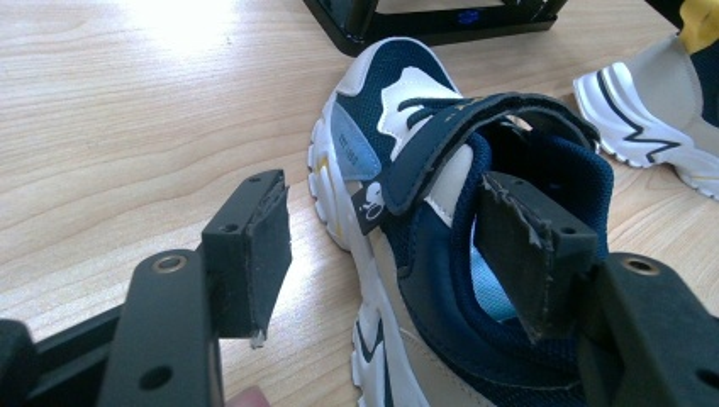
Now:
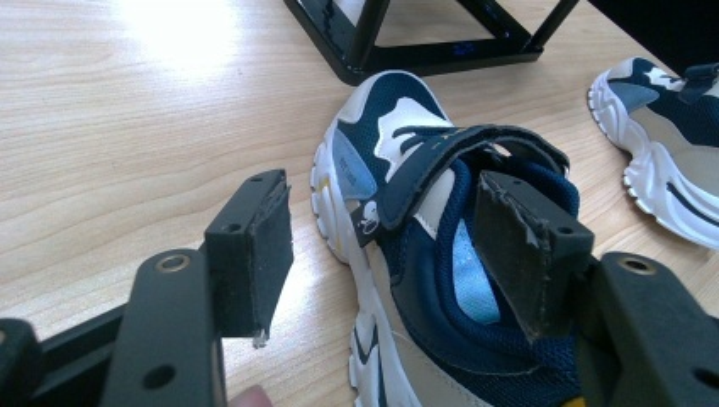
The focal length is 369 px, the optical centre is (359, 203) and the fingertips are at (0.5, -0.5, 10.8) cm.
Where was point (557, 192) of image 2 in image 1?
[587, 170]
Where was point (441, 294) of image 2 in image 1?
[458, 290]
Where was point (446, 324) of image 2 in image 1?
[464, 326]
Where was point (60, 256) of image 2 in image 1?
[27, 247]
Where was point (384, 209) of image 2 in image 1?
[389, 191]
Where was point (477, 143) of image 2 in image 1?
[496, 114]
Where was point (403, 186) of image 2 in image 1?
[411, 166]
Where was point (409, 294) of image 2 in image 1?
[420, 289]
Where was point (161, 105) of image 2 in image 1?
[142, 79]
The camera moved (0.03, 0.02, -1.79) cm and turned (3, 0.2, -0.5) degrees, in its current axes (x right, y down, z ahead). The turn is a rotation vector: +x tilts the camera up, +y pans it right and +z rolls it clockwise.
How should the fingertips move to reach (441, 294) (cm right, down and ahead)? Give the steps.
In image 1: (458, 290)
Lens distortion: small
Without the rotation = (458, 290) rotated by (-3, -0.2, 0.5) degrees = (457, 311)
Shift in y = 311 - 294 = 17 px
Pixels from centre = 311 - 203 = 108 px
Depth = (focal length * move down - pixels from centre * move ahead) / shift = (369 * 0.02 - 108 * (-1.79)) / 17 = (7.38 - (-193.32)) / 17 = 200.7 / 17 = 11.8 cm
Right of the camera = (x - centre x) * depth / focal length = (441 - 359) * 11.8 / 369 = 2.6 cm
Down from the camera = (y - centre y) * depth / focal length = (294 - 203) * 11.8 / 369 = 2.9 cm
From the fingertips = (right, down, depth) - fingertips = (2.6, 2.9, 11.8) - (0.5, -0.5, 10.8) = (2.1, 3.4, 1.0) cm
Between the fingers? no
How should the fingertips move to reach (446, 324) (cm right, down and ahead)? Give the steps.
In image 1: (464, 326)
Lens distortion: small
Without the rotation = (464, 326) rotated by (-3, -0.2, 0.5) degrees = (463, 349)
Shift in y = 349 - 324 = 25 px
Pixels from centre = 349 - 203 = 146 px
Depth = (focal length * move down - pixels from centre * move ahead) / shift = (369 * 0.02 - 146 * (-1.79)) / 25 = (7.38 - (-261.34)) / 25 = 268.72 / 25 = 10.7 cm
Right of the camera = (x - centre x) * depth / focal length = (446 - 359) * 10.7 / 369 = 2.5 cm
Down from the camera = (y - centre y) * depth / focal length = (324 - 203) * 10.7 / 369 = 3.5 cm
From the fingertips = (right, down, depth) - fingertips = (2.5, 3.5, 10.7) - (0.5, -0.5, 10.8) = (2.0, 4.0, -0.1) cm
Between the fingers? no
